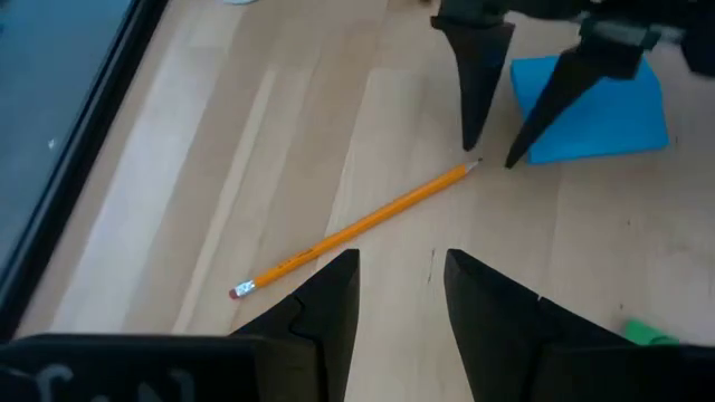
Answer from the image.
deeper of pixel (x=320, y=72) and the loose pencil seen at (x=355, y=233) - Pixel (x=320, y=72).
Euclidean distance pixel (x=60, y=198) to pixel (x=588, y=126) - 41.3 centimeters.
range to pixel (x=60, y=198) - 31.0 centimeters.
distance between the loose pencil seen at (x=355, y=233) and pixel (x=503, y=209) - 9.6 centimeters.
